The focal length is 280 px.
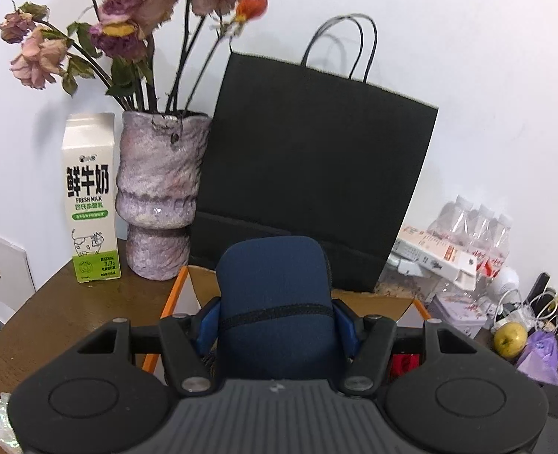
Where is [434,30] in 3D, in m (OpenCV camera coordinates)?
(0.251, -0.322, 0.312)

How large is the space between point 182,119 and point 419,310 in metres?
0.40

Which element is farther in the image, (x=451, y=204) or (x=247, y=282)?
(x=451, y=204)

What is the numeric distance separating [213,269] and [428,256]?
291 millimetres

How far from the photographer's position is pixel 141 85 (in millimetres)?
270

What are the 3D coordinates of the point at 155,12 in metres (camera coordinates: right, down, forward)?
(-0.114, -0.200, 0.180)

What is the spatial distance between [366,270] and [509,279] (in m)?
0.36

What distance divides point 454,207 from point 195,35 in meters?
0.46

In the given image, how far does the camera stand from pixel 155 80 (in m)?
0.38

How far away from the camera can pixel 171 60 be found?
1.183 ft

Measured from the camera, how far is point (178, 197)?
0.33 m

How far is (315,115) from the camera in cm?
29.0

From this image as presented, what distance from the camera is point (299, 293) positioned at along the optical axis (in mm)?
131

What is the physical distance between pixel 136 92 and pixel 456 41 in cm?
49.2

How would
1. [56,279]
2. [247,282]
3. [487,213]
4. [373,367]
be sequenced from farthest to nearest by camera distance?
1. [487,213]
2. [56,279]
3. [247,282]
4. [373,367]

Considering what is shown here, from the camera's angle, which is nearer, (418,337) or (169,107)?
(418,337)

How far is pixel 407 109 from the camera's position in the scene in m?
0.27

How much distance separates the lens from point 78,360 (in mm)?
56

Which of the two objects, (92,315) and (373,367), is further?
(92,315)

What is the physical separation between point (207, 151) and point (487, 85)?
47.7 cm

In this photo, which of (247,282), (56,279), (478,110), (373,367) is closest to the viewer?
(373,367)

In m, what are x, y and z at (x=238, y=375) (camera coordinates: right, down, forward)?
(-0.018, 0.065, 0.109)

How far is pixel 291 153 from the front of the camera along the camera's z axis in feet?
1.01
